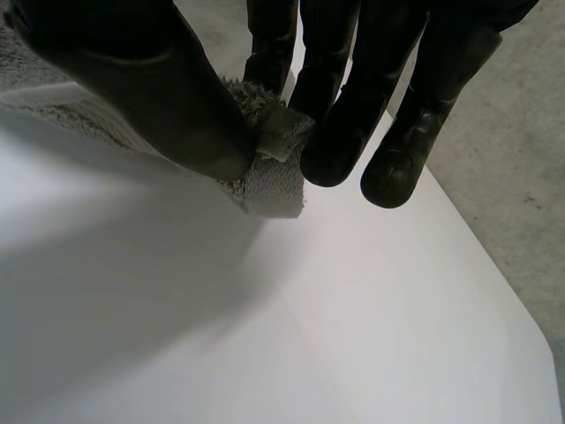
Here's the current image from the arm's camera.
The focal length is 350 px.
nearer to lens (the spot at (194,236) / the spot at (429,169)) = spot at (194,236)
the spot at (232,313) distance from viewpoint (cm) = 18.7
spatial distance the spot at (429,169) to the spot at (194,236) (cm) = 58.5
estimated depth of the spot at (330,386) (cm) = 20.7
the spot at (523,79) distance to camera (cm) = 55.8
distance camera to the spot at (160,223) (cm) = 18.5
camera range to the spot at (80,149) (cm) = 17.4
